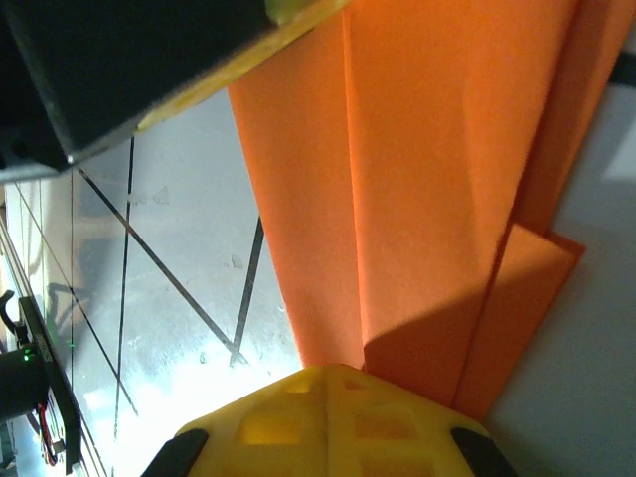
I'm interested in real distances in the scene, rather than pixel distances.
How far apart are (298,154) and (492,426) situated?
70mm

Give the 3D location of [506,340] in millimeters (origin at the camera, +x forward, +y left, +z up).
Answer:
(66, -32, -17)

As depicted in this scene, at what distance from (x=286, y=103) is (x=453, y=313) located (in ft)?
0.201

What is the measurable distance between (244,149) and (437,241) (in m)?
0.063

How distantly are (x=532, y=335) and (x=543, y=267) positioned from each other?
0.038 feet

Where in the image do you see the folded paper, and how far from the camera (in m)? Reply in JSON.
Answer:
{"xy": [427, 179], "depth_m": 0.071}

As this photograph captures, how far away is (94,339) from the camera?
25.8cm

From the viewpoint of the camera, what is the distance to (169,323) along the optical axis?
167 mm

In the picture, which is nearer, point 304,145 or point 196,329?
point 304,145

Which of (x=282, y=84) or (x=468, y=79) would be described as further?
(x=282, y=84)

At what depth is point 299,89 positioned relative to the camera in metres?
0.091

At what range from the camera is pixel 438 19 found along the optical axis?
6.4 centimetres

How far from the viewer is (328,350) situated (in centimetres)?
9.7

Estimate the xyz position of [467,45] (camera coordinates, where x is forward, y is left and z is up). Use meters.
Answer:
(0.062, -0.024, 0.032)

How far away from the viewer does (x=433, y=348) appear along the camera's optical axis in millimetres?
76

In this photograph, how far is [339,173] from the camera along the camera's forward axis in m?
0.088

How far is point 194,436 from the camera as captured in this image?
6.3cm

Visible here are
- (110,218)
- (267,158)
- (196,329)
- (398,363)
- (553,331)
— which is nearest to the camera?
(553,331)
